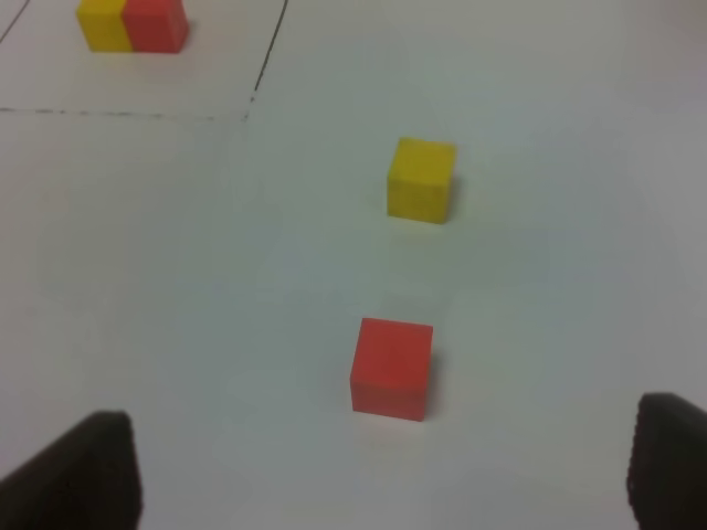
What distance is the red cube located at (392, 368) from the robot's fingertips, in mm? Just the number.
239

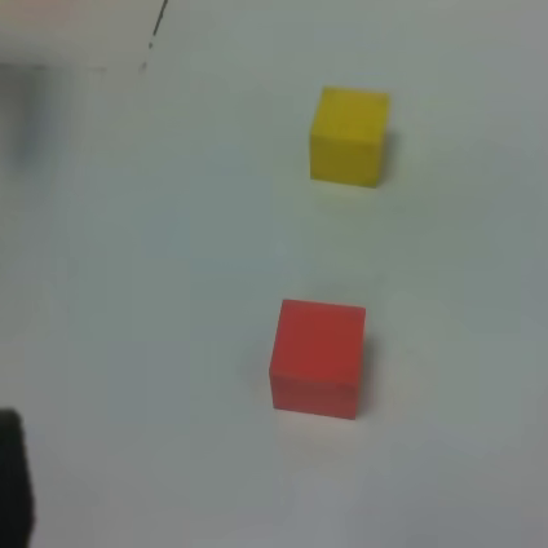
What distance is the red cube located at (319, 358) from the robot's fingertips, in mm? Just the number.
238

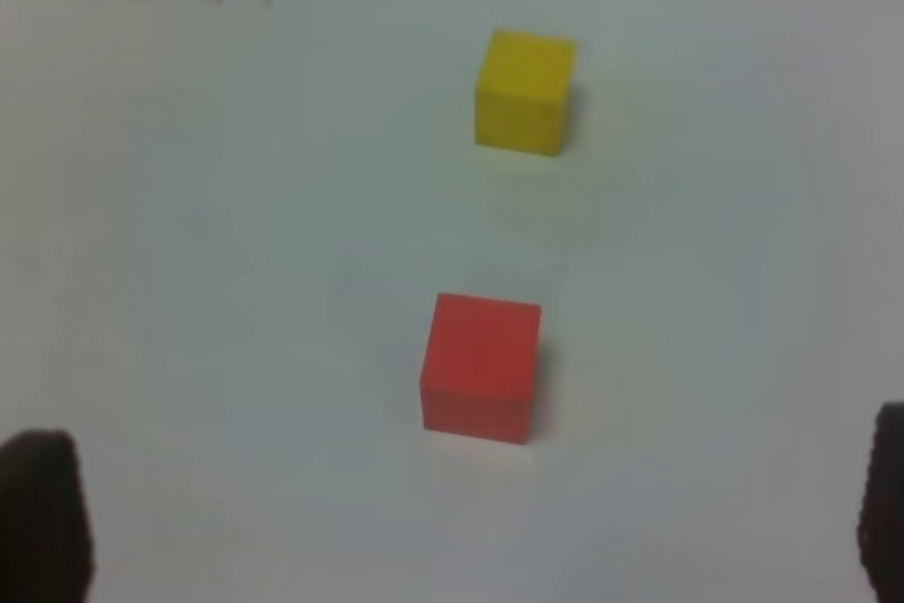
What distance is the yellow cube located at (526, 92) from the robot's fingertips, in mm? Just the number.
334

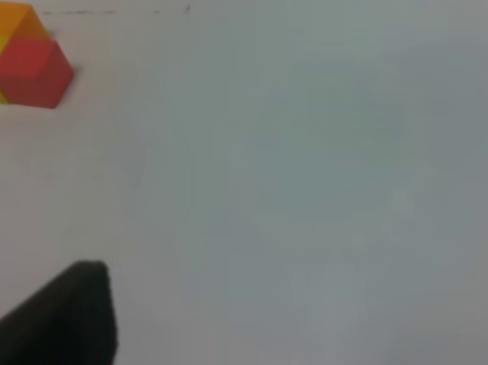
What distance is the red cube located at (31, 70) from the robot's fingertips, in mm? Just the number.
393

